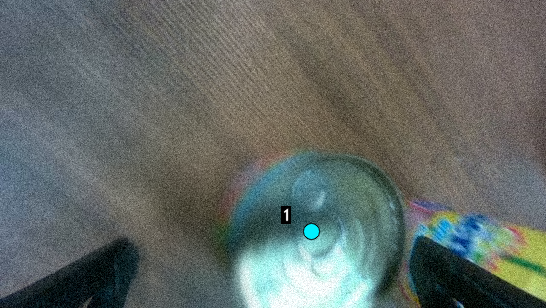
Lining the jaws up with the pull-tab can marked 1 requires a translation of 15 millimetres right and 2 millimetres up.
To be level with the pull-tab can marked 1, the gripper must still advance 9 millimetres.
